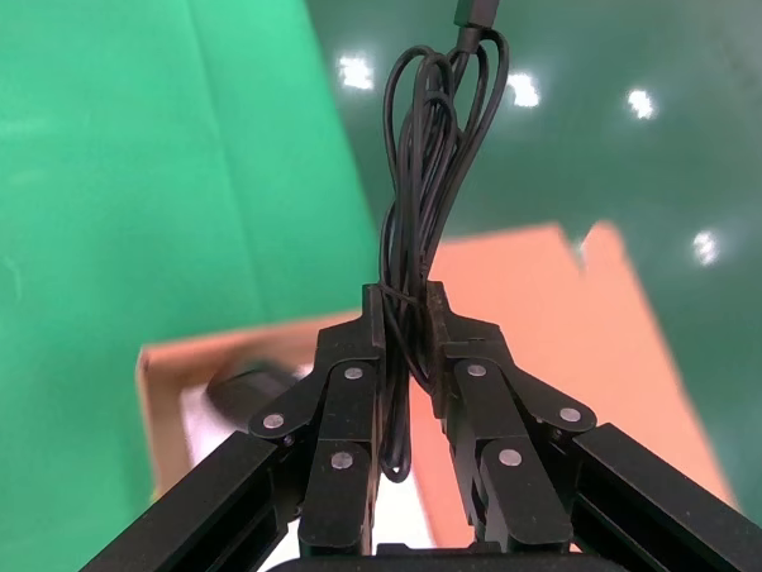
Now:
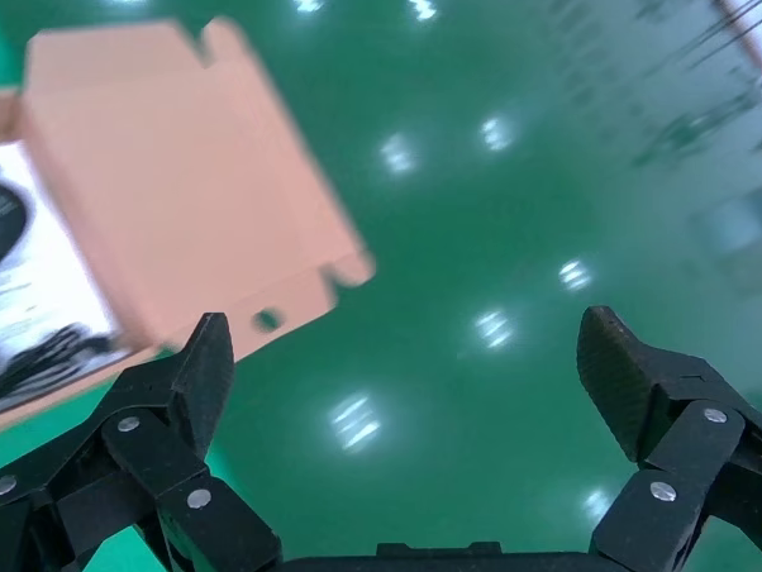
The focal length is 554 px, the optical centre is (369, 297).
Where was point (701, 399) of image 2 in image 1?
on the gripper
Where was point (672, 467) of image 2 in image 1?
on the gripper
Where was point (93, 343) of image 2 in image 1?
out of view
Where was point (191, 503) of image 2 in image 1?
on the gripper
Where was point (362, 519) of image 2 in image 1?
out of view
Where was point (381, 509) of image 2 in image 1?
out of view
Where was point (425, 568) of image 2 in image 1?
on the gripper
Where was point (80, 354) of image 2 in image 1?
out of view
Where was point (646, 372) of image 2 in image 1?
on the gripper
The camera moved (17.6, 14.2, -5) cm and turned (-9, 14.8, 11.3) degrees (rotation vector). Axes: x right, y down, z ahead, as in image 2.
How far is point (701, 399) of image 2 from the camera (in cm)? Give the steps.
Same point in image 1: it moves with the camera, so can't triangulate
Depth by eye ≈ 10.6 cm
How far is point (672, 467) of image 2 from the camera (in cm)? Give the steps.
Same point in image 1: it moves with the camera, so can't triangulate
Depth by eye ≈ 8.5 cm
